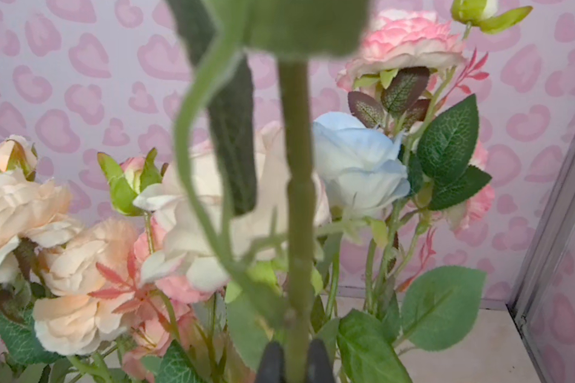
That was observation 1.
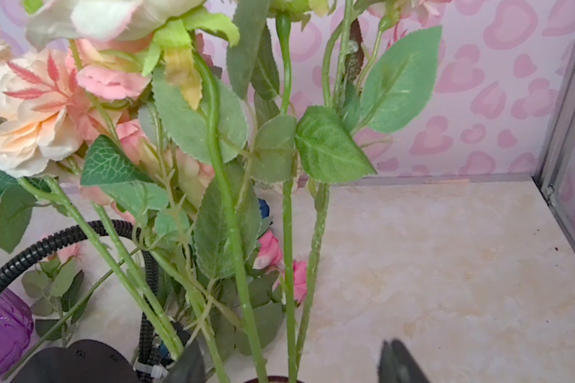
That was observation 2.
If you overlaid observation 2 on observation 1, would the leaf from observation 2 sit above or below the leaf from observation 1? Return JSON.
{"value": "above"}

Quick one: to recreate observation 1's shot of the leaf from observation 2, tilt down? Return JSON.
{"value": "no"}

